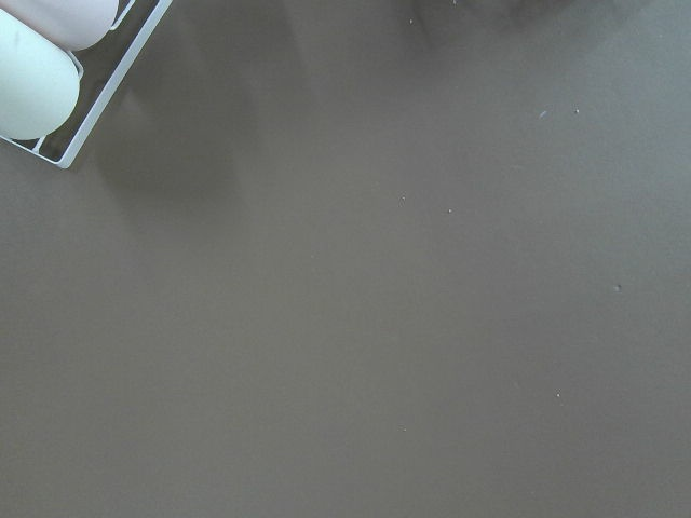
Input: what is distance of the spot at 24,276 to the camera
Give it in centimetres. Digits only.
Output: 41.9
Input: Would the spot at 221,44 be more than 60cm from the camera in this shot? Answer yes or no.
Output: No
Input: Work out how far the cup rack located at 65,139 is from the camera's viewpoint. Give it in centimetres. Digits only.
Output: 43.0
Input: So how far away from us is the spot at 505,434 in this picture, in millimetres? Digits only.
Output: 416
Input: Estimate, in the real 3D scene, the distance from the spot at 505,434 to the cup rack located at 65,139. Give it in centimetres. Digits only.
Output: 44.8
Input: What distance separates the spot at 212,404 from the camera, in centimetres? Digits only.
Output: 41.1
